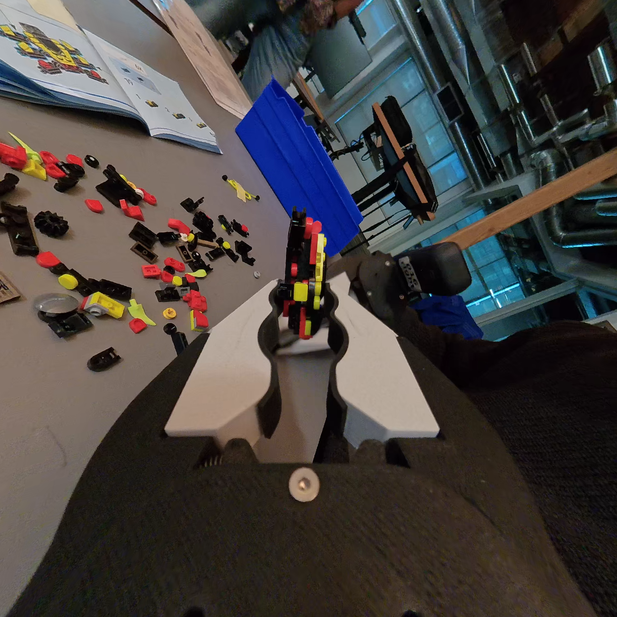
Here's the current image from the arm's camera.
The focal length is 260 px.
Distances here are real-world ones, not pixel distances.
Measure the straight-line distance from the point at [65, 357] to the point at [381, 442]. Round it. 15 centimeters
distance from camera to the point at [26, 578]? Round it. 9 centimeters
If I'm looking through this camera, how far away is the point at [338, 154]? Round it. 313 centimeters
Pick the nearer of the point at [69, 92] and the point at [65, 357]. the point at [65, 357]
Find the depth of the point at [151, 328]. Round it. 17 centimeters
